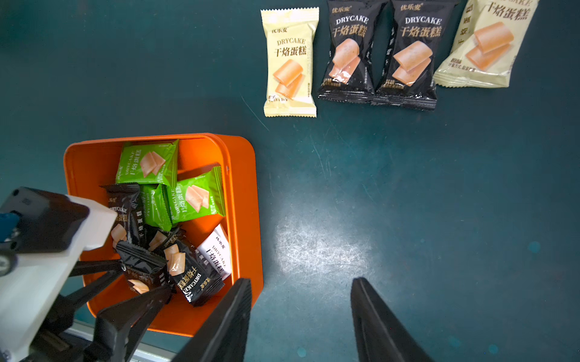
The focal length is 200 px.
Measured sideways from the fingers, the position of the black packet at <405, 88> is 0.099 m right.
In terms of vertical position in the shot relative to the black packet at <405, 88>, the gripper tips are further down.
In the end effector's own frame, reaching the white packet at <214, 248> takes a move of 0.090 m left, 0.083 m down and 0.113 m forward.
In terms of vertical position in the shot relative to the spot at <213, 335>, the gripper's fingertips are further up.
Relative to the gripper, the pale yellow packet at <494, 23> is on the right.
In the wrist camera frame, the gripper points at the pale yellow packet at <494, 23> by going up.
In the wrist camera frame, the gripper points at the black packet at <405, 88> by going up.
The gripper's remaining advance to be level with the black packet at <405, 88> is 0.131 m.
